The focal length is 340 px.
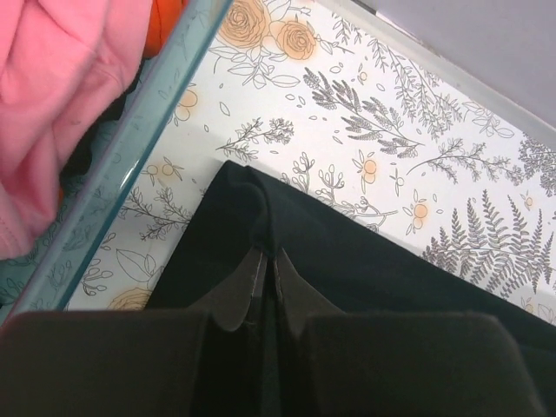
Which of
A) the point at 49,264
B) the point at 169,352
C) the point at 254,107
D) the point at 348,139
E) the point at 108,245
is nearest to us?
the point at 169,352

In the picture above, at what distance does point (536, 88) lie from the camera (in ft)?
0.97

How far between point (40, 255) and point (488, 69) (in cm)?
36.4

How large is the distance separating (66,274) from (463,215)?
286mm

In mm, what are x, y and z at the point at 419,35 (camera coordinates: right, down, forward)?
(121, -144, 275)

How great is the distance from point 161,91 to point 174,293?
12.7 centimetres

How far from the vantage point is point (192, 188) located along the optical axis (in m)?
0.21

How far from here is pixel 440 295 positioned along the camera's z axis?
0.925ft

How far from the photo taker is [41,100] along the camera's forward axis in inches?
5.19

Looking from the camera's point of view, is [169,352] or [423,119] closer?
[169,352]

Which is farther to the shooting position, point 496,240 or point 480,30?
point 496,240

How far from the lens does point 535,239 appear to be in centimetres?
31.2

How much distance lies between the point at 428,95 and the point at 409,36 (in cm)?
4.9

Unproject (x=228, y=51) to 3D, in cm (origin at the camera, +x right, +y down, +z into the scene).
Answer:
(-2.8, -10.3, 21.9)

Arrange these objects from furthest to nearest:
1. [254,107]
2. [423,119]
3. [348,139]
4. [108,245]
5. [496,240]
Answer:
[496,240] → [423,119] → [348,139] → [254,107] → [108,245]

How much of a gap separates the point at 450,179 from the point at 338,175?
0.343 feet

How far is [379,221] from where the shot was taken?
25.7 centimetres

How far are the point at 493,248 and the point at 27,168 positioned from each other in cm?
33.8

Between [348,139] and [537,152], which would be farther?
[537,152]

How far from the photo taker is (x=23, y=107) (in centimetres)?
13.0

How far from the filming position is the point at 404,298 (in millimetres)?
276

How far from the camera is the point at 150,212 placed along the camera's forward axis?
20.6cm

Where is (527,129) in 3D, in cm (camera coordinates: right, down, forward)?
(23.5, -7.6, 30.8)
